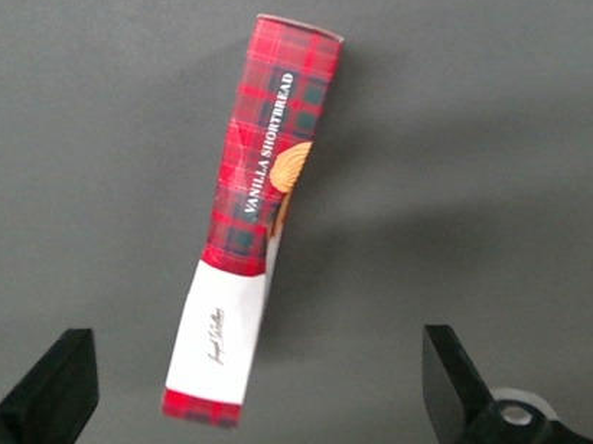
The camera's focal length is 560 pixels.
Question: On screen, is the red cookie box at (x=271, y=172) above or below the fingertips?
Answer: above

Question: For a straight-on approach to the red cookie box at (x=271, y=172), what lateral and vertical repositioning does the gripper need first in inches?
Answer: right by 0.0 inches, then up by 1.0 inches

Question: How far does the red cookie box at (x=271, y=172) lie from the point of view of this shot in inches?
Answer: ~10.2 inches

